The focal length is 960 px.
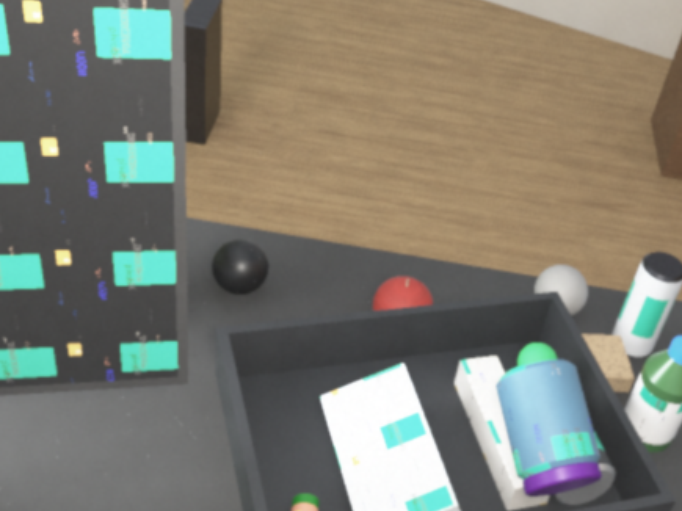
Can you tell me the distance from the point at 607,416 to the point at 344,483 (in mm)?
290

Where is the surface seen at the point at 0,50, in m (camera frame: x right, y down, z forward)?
(-0.215, -0.130, 0.638)

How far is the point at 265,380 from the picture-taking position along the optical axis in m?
1.077

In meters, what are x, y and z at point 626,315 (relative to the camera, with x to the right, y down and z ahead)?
(0.344, 0.073, 1.135)

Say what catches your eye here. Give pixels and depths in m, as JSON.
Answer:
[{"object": "ball", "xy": [565, 286], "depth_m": 1.157}, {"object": "box", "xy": [391, 461], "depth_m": 0.940}]

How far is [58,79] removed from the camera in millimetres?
657

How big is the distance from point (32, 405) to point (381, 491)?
0.379 meters

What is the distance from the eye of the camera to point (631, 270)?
244.3 cm

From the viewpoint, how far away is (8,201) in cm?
71.6

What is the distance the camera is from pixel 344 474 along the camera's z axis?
0.947 meters

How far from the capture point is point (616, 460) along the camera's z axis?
998 millimetres

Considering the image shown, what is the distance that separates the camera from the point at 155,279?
2.583 ft

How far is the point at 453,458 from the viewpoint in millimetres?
1018

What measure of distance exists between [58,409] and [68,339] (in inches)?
9.37
